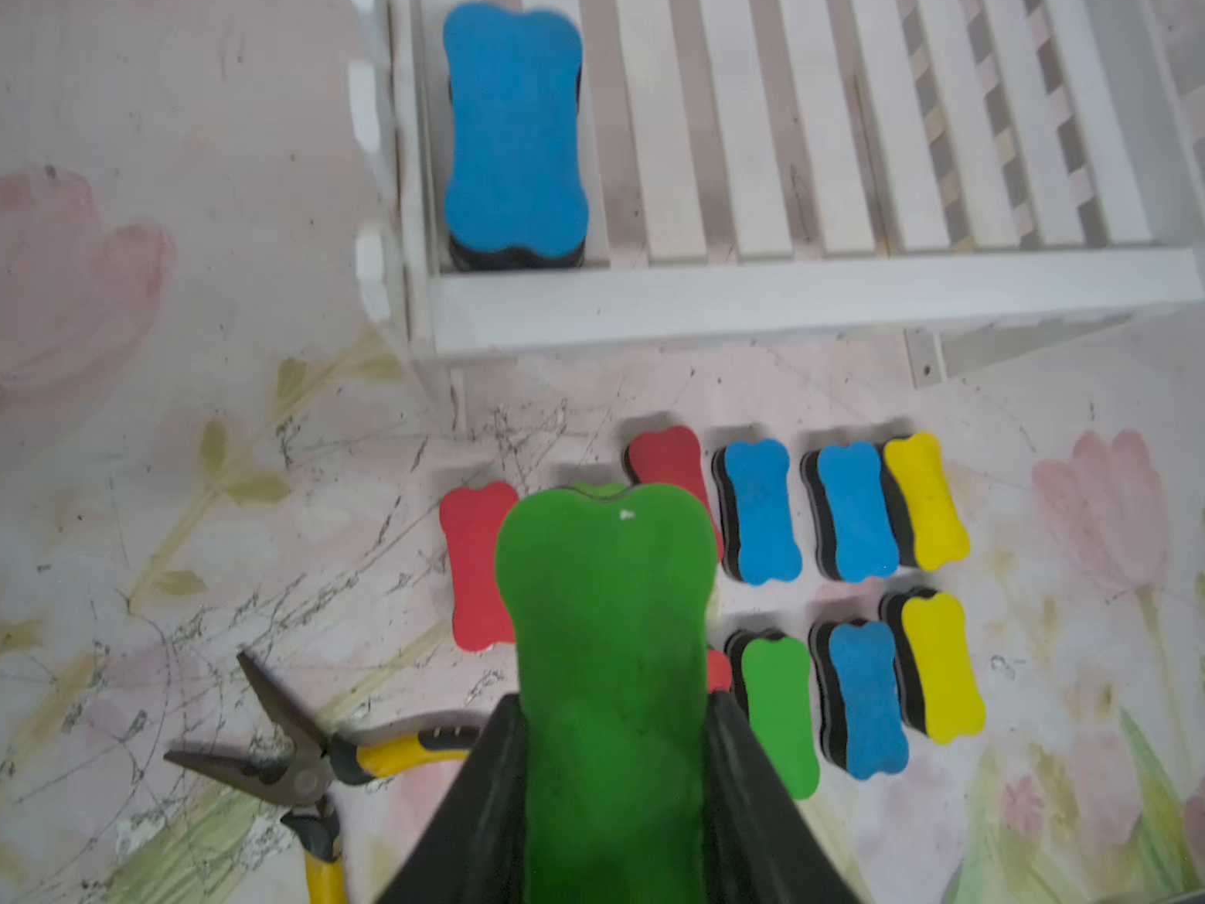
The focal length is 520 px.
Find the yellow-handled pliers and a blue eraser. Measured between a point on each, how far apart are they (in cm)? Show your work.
Yellow-handled pliers: pixel (291, 786), depth ≈ 22.6 cm
Blue eraser: pixel (518, 199), depth ≈ 13.8 cm
Gap in the image plane ≈ 23.2 cm
Depth gap = 22.6 - 13.8 = 8.8 cm
Distance = √(gap in the image plane² + depth gap²) = √(23.2² + 8.8²) = 24.8 cm
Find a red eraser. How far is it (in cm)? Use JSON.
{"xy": [471, 512], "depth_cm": 24.8}
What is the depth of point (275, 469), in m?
0.25
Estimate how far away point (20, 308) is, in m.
0.24
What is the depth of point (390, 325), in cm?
11.8
